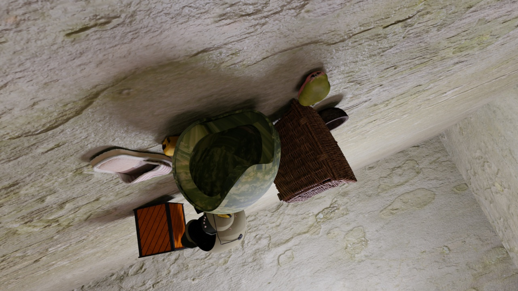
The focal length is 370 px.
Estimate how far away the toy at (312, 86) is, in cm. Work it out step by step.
Opposite edges: (313, 72), (313, 104)
True size ~ 7.9 cm
Apparent size = 104 - 72 = 32 px
Depth = focal length * true size / apparent size = 370 * 7.9 / 32 = 91.3 cm
